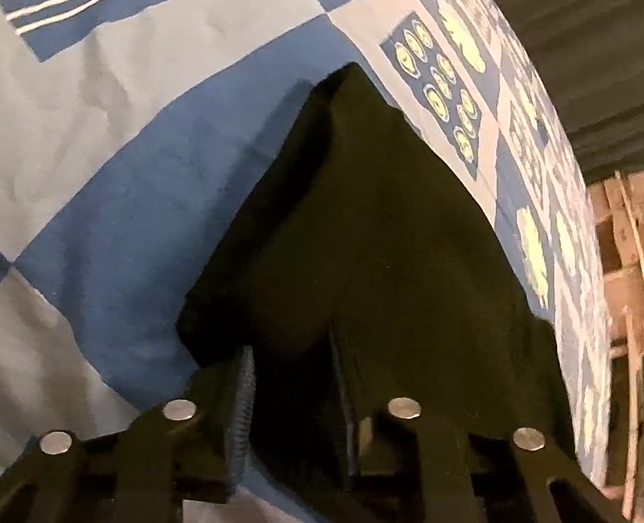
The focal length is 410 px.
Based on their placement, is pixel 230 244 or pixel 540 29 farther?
pixel 540 29

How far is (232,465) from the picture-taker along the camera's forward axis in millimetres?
67

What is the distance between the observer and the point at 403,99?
11.03 inches

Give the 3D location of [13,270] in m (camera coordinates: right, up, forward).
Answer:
(-0.081, -0.004, 0.087)

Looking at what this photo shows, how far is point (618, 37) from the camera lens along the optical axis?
2010mm

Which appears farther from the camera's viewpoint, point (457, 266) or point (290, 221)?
point (457, 266)

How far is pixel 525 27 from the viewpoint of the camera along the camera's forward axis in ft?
7.44

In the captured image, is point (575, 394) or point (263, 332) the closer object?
point (263, 332)

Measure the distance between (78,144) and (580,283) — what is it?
0.88m

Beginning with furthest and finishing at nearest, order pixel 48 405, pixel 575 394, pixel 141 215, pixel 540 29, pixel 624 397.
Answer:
1. pixel 540 29
2. pixel 624 397
3. pixel 575 394
4. pixel 141 215
5. pixel 48 405

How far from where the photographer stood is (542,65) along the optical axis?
240.8 cm

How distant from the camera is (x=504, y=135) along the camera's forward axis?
0.50m

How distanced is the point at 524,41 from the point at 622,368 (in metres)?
2.21

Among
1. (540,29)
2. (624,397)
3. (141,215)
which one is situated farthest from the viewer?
(540,29)

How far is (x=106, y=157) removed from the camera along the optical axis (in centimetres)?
10.8

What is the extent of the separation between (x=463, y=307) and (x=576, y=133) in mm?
3252

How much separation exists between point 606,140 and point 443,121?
126.00 inches

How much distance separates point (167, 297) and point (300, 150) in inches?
3.32

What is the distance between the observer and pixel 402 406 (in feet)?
0.26

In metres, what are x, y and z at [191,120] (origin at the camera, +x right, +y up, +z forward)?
(-0.047, 0.051, 0.136)

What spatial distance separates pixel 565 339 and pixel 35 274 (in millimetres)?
626

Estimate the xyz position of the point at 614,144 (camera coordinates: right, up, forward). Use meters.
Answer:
(2.339, 0.855, 2.542)

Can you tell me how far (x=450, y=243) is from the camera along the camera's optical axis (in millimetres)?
217
